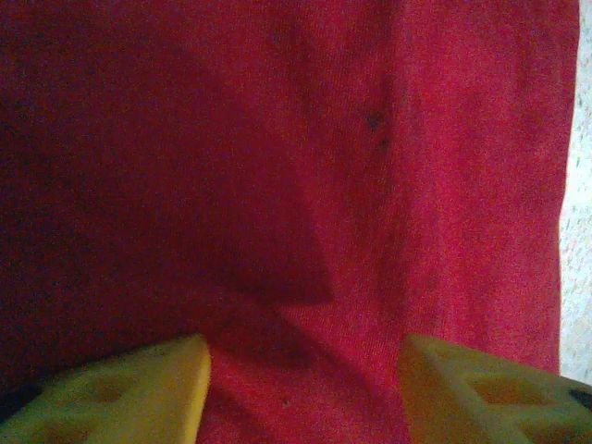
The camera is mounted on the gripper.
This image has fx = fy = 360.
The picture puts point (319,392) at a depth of 10.6 cm.
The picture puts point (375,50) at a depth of 10.0 cm.
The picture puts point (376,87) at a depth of 10.3 cm.
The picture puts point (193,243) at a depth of 8.3 cm.
